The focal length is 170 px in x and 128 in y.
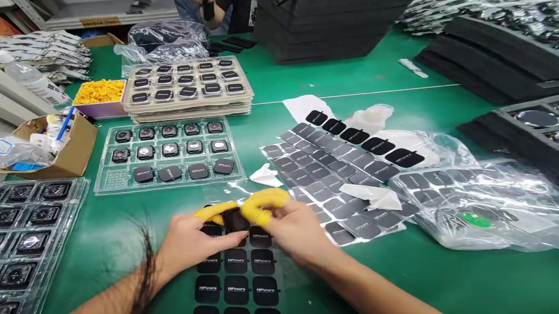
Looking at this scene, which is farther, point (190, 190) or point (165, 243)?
point (190, 190)

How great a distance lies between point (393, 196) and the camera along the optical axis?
37.4 cm

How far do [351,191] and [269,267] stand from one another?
9.25 inches

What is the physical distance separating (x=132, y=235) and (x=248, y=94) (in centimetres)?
45.4

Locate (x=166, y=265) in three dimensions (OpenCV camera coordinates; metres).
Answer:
(-0.137, 0.186, 0.171)

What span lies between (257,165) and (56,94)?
55.2 cm

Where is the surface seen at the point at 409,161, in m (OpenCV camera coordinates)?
(0.214, 0.014, 0.405)

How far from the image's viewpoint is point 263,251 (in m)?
0.271

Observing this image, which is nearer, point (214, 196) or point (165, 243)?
point (165, 243)

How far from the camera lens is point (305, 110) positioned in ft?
1.521

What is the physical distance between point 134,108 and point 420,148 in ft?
2.079

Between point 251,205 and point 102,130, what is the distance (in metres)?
0.451

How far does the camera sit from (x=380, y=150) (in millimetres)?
418

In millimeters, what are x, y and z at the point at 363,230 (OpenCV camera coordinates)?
(130, 163, 339)

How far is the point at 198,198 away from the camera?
28.8 centimetres

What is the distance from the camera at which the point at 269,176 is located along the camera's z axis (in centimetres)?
35.4

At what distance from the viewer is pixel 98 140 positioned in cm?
29.3

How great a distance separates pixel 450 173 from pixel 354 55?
0.565 meters

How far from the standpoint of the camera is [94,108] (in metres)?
0.298

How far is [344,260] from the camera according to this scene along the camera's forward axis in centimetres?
21.8
